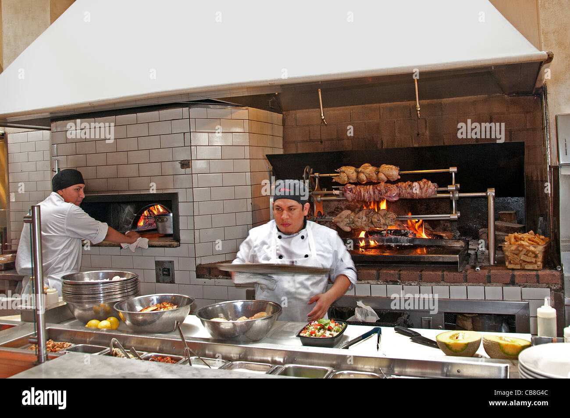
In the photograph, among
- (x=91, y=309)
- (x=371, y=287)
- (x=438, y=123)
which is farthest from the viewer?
(x=438, y=123)

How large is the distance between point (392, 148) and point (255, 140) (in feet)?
4.78

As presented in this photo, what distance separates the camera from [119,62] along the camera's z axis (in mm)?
2129

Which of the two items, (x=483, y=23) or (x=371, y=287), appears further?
(x=371, y=287)

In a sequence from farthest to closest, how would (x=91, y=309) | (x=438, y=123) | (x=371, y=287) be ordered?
(x=438, y=123) → (x=371, y=287) → (x=91, y=309)

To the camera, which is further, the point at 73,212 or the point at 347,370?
the point at 73,212

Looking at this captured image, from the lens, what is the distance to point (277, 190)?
3.18 meters

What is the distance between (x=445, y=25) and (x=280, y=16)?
0.66m

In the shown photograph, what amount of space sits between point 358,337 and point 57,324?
1.71 metres

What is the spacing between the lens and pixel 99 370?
1.60 m

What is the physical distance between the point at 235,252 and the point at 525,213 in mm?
2979

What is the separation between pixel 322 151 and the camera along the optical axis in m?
5.21

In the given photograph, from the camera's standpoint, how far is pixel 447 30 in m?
1.68

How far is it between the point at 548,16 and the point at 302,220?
320cm

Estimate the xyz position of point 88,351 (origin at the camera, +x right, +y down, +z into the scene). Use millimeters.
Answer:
(-963, 697, 2225)

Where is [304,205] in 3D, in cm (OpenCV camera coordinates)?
(14, -3, 324)

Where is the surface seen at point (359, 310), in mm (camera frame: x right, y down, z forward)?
(579, 792, 3531)

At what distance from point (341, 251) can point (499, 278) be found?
1.40m

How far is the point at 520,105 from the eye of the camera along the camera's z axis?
452cm

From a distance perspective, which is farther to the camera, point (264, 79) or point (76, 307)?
point (76, 307)

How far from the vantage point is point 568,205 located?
355cm

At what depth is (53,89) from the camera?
2.27 meters

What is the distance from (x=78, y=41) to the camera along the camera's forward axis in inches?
88.0
